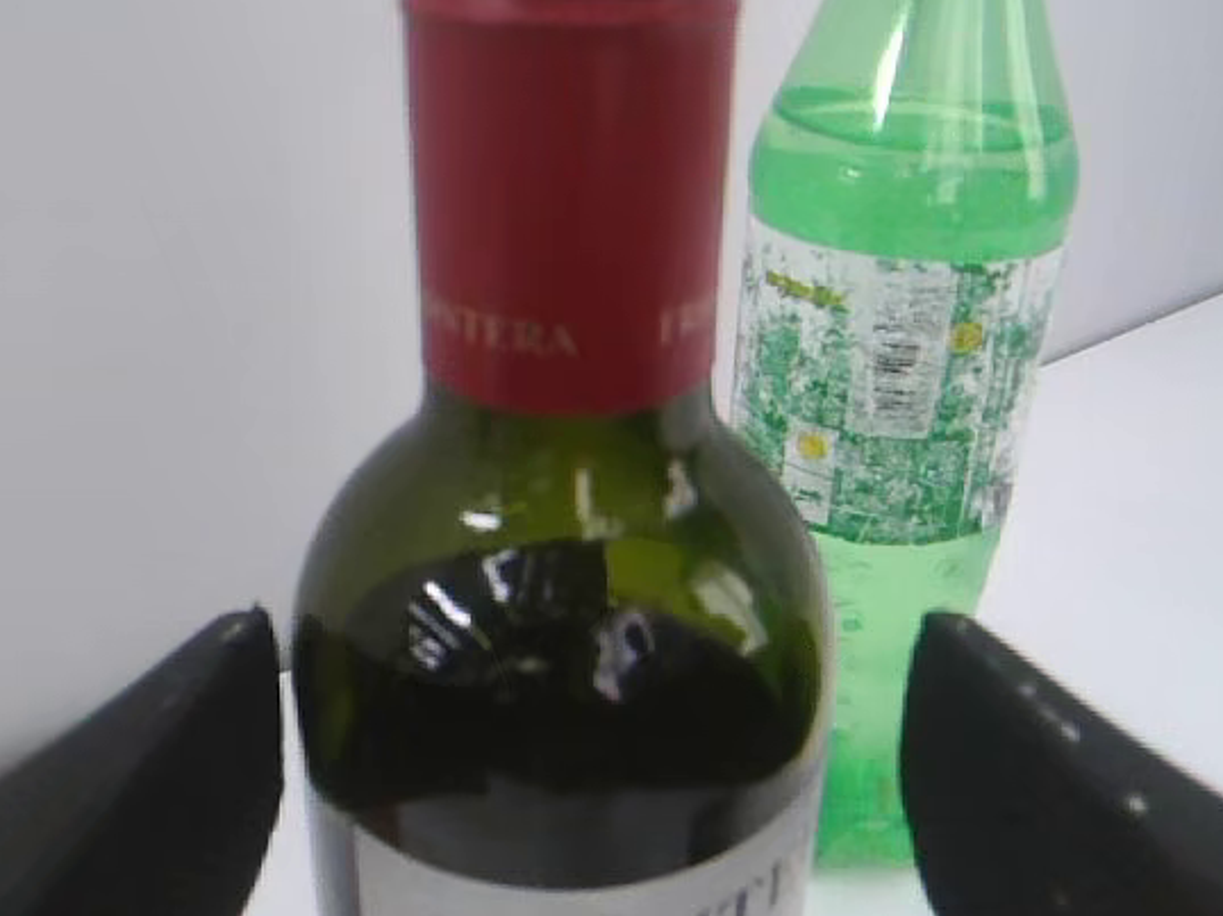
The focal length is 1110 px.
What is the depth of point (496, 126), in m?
0.09
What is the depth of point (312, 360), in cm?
31.1
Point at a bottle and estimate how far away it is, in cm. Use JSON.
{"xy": [914, 160], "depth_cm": 19.5}
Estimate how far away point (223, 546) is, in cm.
31.5
